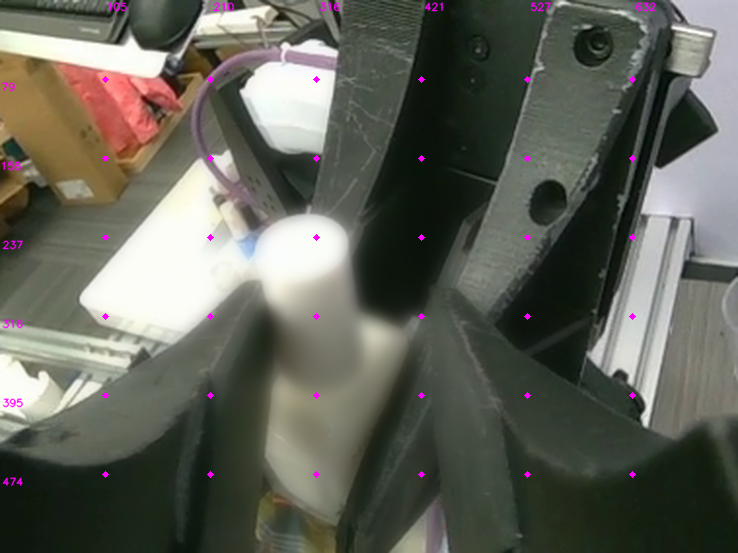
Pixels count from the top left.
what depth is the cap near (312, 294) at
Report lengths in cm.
12.3 centimetres
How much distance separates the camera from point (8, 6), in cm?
74.3 centimetres
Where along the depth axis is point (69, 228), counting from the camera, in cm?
263.2 centimetres
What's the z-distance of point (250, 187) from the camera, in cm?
53.7 centimetres
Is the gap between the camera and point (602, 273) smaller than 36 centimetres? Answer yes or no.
yes
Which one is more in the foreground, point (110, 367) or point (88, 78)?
point (110, 367)
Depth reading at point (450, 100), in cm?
18.3 centimetres
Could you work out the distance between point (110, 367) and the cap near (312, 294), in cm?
75.4 centimetres
